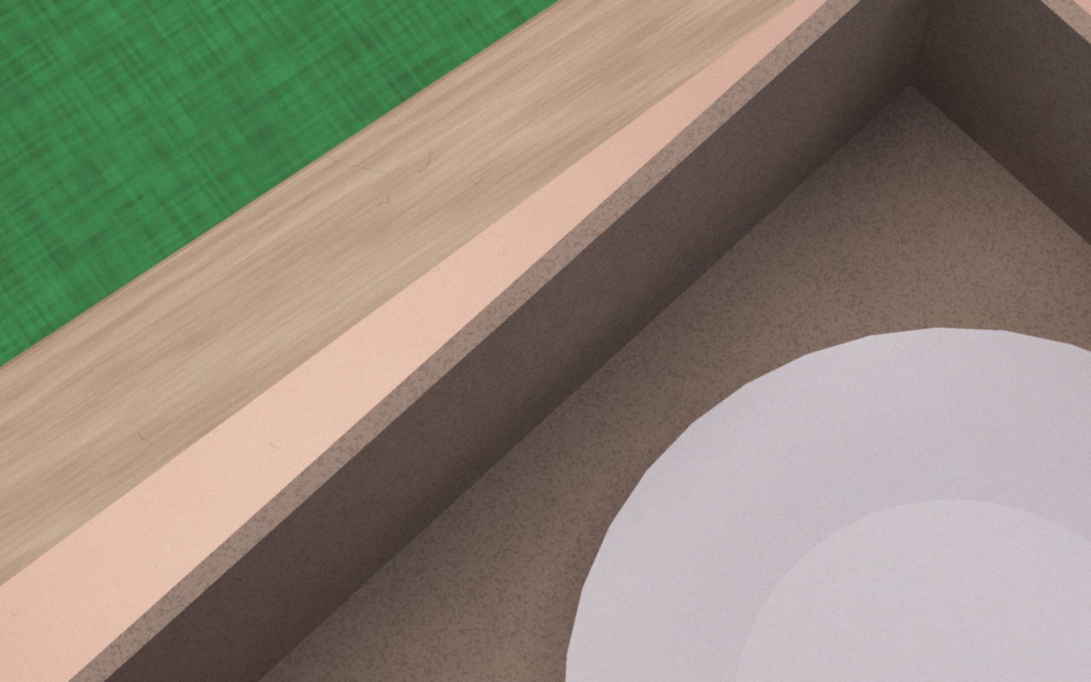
Length of the straight line joining the surface at (773, 540) and the surface at (52, 160) in cm?
About 87.6 cm apart.
How far into the scene is the surface at (805, 82), counting from the camera in cm?
Around 85.3 cm.
Of the surface at (170, 615) and the surface at (773, 540), which sits deeper in the scene?
The surface at (773, 540) is farther.
the surface at (52, 160) or the surface at (647, 225) nearer to camera
The surface at (647, 225) sits closer.
If I'm looking through this camera, how far away is the surface at (837, 504) in cm?
I'd estimate 89.4 cm.
the depth at the surface at (66, 493) in cm?
Maybe 91.3 cm.
Based on this photo, what's the distance between the surface at (170, 615) and the surface at (647, 225) in cm?
Around 18.7 cm, point to point.
